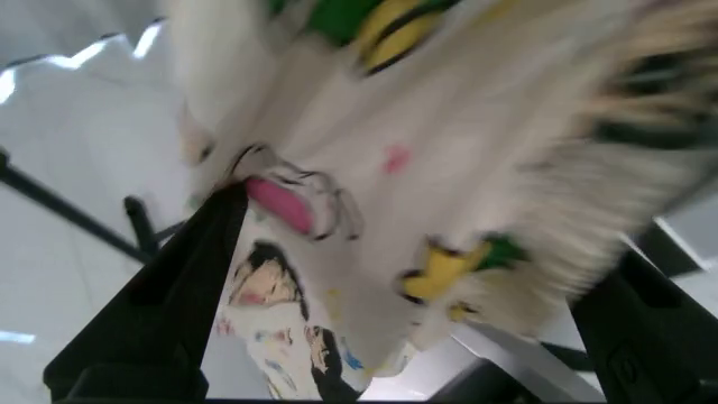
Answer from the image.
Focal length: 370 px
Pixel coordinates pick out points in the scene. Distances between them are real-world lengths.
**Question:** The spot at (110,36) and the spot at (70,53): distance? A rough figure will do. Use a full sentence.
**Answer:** The actual distance between the spot at (110,36) and the spot at (70,53) is close to 0.13 m.

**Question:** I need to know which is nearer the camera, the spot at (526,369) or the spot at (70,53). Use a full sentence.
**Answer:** Weighing the spot at (526,369) against the spot at (70,53) for camera distance, the nearer is the spot at (526,369).

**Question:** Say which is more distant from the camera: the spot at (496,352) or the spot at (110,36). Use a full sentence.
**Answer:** Checking the spot at (496,352) against the spot at (110,36), the farther from the camera turns out to be the spot at (110,36).

